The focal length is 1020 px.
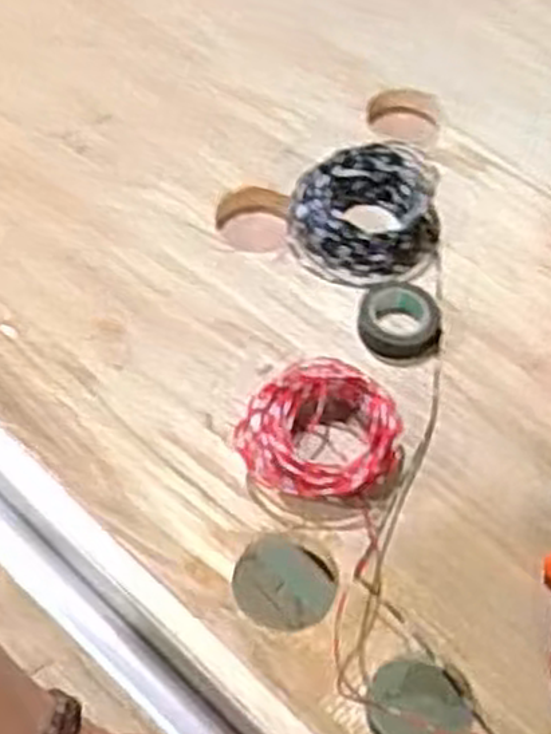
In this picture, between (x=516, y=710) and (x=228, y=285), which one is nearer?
(x=516, y=710)

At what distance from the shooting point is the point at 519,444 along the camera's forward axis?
628 millimetres

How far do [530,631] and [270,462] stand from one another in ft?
0.568

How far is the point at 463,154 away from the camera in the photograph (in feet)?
2.577

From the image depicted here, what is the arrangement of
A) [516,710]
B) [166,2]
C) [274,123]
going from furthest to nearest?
1. [166,2]
2. [274,123]
3. [516,710]

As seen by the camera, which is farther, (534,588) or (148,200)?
(148,200)

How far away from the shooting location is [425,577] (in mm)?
572

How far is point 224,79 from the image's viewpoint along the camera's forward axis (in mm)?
830

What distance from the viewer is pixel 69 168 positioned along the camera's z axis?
765mm

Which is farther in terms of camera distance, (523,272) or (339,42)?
(339,42)

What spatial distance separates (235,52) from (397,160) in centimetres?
21.3

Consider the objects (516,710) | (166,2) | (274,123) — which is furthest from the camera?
(166,2)

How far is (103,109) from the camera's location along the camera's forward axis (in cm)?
79.8

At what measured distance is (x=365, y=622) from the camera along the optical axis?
55.4cm

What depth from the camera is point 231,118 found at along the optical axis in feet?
2.620

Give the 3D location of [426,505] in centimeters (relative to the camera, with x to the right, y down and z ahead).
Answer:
(9.0, 8.2, 59.7)

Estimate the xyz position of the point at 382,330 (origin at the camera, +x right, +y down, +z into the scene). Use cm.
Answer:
(7.0, -2.4, 66.2)

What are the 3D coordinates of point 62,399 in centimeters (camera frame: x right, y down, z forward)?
(-13.0, 2.0, 63.4)

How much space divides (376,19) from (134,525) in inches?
20.56

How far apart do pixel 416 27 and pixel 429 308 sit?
32.8 centimetres

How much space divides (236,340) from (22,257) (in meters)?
0.162

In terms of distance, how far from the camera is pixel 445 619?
21.98 inches

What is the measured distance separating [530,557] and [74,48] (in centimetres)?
54.4
